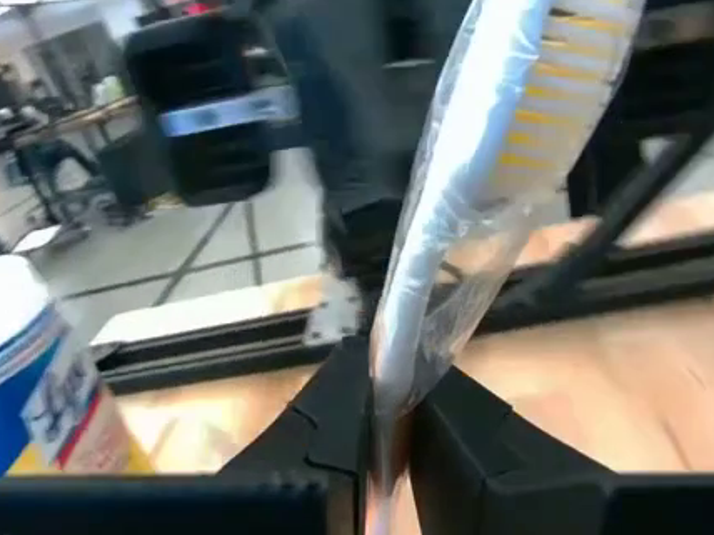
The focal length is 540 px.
Find the distance between point [354, 470] and the camera. [centimeters]
~6.0 centimeters.
I need to know which of point [85, 407] and the wrapped toothbrush located at [504, 162] is farther from the camera.
Point [85, 407].
what depth is point [432, 379] at
[centimeters]
~8.5 centimeters.
Given point [15, 314] and point [651, 419], return the one farther from the camera.
Point [651, 419].
Using depth, how far is the wrapped toothbrush located at [504, 162] from point [354, 470]? [centimeters]
~4.3 centimeters.
Point [559, 60] and point [296, 354]: which is further from the camera?
Point [296, 354].
